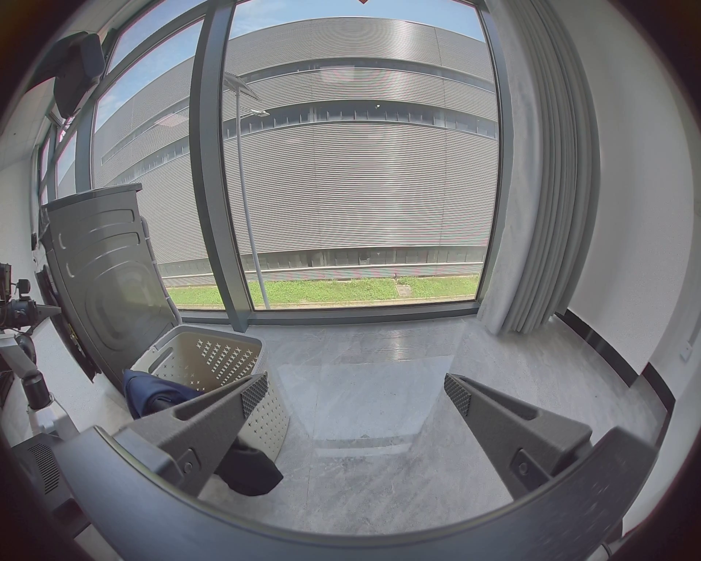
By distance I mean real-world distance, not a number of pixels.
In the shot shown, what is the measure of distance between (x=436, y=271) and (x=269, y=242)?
914mm

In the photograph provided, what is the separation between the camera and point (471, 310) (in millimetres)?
1034

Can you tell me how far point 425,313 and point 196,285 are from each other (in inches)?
55.09

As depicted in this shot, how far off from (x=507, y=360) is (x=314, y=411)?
87.1 cm

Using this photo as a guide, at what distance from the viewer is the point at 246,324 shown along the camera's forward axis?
39.43 inches

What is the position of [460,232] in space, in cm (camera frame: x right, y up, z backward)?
(59.2, 26.2, -92.4)

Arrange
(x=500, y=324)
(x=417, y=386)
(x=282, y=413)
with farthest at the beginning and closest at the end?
(x=500, y=324) > (x=417, y=386) > (x=282, y=413)

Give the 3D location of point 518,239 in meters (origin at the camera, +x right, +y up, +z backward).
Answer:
(0.728, 0.178, -0.654)

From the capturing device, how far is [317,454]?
44.1 centimetres

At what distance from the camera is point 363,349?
860mm

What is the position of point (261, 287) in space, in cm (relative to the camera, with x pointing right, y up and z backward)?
(-50.9, -4.0, -102.6)

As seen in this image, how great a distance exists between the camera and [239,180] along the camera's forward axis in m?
0.777

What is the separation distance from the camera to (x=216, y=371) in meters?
0.540

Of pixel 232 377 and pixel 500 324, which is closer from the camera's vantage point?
pixel 232 377

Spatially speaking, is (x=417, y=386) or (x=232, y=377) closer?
(x=232, y=377)

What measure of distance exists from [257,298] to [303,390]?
2.076 feet

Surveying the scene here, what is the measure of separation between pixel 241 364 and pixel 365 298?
72.9 cm

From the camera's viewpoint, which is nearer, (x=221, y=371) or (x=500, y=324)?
(x=221, y=371)

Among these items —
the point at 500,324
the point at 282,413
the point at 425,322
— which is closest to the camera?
the point at 282,413

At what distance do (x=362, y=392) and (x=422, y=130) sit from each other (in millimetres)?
1151

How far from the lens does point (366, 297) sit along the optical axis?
1.078 metres

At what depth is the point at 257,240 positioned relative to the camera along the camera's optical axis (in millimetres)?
913

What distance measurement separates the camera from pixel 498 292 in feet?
2.607
